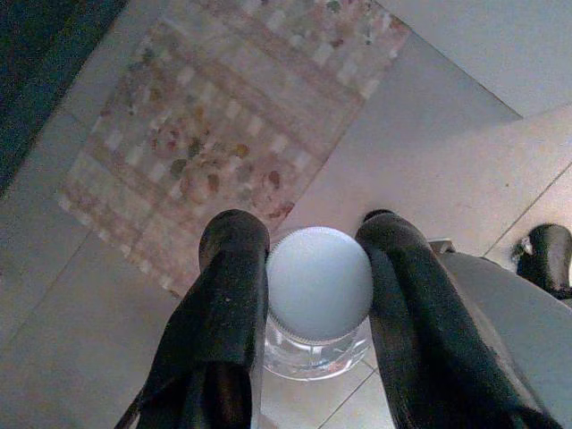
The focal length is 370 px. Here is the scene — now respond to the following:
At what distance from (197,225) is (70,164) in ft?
0.959

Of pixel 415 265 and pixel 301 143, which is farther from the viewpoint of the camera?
pixel 301 143

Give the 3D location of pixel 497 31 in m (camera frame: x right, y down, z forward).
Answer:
(0.269, -0.236, 0.465)

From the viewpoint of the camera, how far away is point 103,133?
2.323 feet

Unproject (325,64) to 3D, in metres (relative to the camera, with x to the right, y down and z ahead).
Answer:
(0.064, -0.262, 0.635)

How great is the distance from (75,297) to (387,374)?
83.5cm

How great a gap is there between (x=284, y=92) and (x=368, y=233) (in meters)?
0.600

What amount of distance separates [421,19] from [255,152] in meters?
0.346

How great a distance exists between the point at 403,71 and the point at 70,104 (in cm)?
63.6

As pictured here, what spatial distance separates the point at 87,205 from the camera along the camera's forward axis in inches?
28.66

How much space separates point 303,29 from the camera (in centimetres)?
63.5

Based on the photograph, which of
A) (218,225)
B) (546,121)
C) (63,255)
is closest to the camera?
(218,225)

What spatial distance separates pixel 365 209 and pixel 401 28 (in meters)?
0.314

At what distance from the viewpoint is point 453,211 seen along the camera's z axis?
630mm

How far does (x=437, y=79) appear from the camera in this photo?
24.18 inches

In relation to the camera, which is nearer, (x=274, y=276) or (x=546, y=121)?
(x=274, y=276)

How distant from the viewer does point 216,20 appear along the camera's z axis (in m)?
0.656

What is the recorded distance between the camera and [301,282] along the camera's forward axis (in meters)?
0.086

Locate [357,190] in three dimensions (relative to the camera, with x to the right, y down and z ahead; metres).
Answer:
(0.121, -0.042, 0.651)

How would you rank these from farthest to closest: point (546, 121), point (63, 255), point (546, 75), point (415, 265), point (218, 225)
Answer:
point (63, 255) > point (546, 121) > point (546, 75) > point (218, 225) > point (415, 265)

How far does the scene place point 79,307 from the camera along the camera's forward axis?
75.7 cm

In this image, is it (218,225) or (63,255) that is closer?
(218,225)

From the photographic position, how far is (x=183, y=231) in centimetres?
70.3
